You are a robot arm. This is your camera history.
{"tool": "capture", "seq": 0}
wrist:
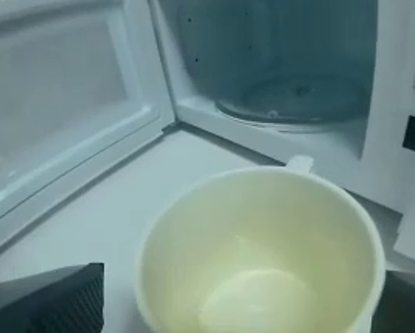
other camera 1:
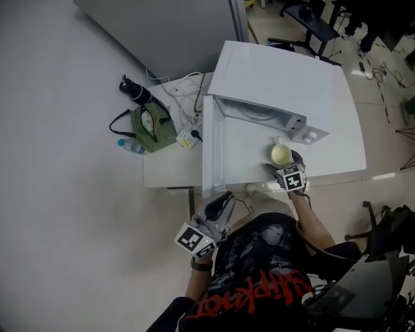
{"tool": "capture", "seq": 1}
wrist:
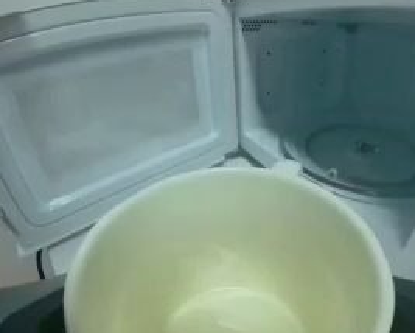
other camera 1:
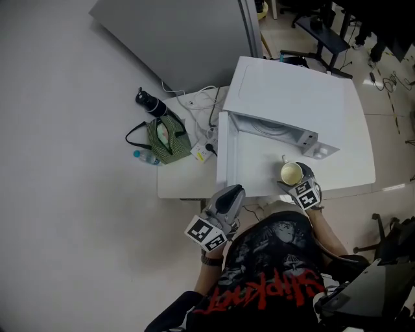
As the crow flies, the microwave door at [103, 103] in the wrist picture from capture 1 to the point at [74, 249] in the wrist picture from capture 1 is 18.3 cm.
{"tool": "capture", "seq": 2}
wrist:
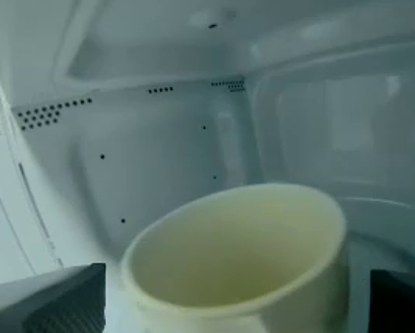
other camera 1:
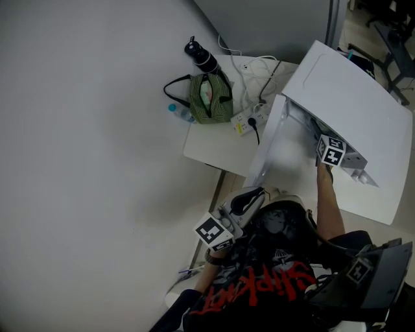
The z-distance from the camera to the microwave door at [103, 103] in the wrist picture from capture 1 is 26.2 cm.
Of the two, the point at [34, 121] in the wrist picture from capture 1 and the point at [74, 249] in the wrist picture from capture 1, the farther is the point at [74, 249] in the wrist picture from capture 1.
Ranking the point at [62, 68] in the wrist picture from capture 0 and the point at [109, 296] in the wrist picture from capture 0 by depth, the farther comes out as the point at [62, 68] in the wrist picture from capture 0.
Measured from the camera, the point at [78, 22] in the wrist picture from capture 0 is 23.7 cm away.
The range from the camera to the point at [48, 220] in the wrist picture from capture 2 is 16.8 cm.
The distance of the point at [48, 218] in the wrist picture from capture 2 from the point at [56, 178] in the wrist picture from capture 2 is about 3.2 cm.
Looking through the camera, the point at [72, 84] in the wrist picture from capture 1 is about 23.3 cm away.
